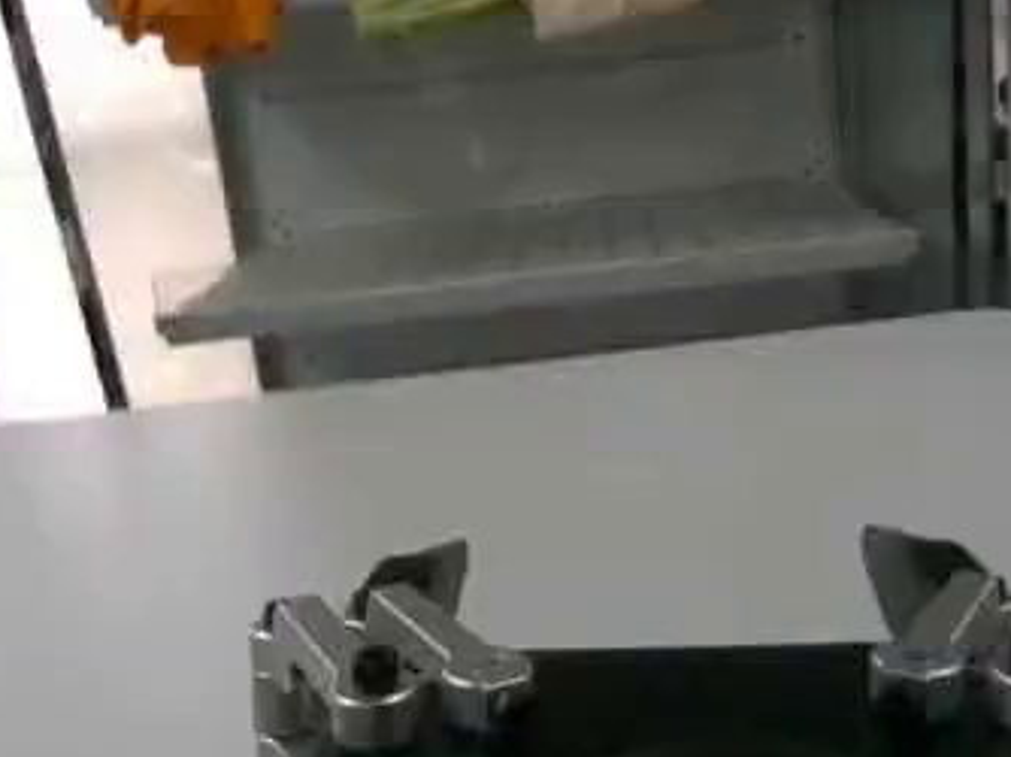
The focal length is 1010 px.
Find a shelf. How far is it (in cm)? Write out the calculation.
Location: (546, 258)
Opposite edges: (161, 299), (889, 218)
Span in pixels = sqrt((889 - 161)^2 + (299 - 218)^2) = 732 px
Physical span: about 91.7 cm
Distance = focal length * physical span / span in pixels = 1010 * 91.7 / 732 = 126.5 cm
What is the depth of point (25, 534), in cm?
48.8
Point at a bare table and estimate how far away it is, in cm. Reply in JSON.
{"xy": [119, 561], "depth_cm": 44.8}
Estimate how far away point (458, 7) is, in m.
1.077
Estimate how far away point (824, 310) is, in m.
1.547
